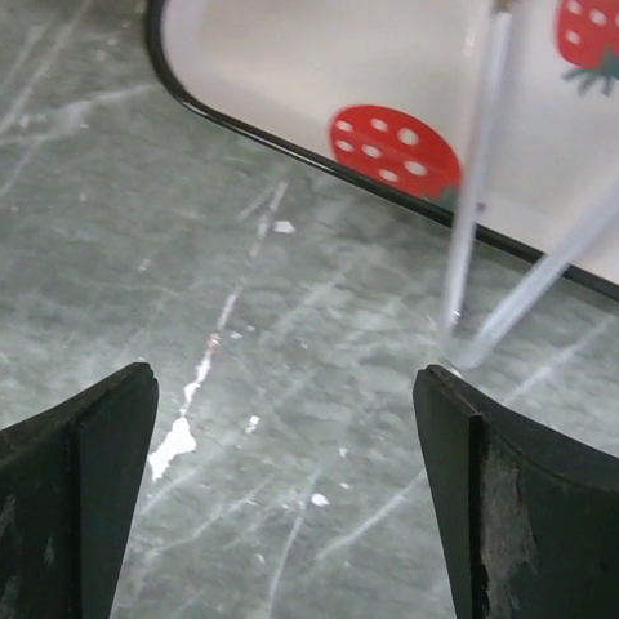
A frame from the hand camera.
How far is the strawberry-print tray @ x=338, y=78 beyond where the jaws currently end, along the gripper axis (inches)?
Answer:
6.8 in
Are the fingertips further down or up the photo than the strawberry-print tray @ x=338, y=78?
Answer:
down
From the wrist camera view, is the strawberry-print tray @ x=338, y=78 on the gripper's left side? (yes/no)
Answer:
no
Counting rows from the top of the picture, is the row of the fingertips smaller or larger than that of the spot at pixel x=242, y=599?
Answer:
smaller
